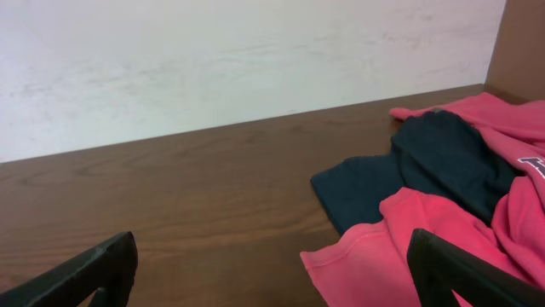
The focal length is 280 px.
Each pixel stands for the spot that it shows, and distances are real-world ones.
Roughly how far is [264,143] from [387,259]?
0.307 metres

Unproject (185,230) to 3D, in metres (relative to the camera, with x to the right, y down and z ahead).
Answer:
(-0.107, 0.099, 0.348)

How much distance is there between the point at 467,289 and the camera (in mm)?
68

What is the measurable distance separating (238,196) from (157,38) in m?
0.343

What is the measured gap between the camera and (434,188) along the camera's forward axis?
312mm

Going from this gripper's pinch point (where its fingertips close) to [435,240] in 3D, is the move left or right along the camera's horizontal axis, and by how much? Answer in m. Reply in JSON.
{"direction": "right", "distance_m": 0.051}

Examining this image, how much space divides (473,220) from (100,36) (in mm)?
630

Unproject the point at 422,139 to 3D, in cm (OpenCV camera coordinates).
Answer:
(20.5, -1.7, 36.9)

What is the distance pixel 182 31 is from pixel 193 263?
1.354 ft

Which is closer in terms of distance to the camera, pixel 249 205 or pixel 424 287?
pixel 424 287

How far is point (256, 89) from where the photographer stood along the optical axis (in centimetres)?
57.9

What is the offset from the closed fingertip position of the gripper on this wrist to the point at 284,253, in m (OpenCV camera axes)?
(0.016, 0.074, 0.203)

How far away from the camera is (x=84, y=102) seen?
0.559 metres

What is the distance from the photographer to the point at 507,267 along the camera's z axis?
225 millimetres

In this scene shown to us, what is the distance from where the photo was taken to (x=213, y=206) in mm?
380

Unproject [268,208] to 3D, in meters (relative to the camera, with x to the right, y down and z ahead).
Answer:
(-0.002, 0.074, 0.363)

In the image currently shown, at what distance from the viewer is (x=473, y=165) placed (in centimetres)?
30.1

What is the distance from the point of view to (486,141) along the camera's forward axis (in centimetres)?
31.0

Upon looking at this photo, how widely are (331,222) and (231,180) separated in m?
0.172

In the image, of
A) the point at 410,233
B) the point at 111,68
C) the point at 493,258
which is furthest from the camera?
the point at 111,68

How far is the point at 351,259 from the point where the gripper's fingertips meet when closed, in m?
0.208

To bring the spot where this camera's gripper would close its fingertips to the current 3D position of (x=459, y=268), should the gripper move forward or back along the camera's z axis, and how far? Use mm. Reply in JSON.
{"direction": "back", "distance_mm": 24}

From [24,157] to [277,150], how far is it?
1.870 feet

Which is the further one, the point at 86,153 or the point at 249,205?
the point at 86,153

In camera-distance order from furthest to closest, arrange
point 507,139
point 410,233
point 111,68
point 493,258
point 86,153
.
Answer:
1. point 86,153
2. point 111,68
3. point 507,139
4. point 410,233
5. point 493,258

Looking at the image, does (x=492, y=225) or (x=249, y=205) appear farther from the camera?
(x=249, y=205)

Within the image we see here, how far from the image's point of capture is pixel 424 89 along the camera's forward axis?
61.5 centimetres
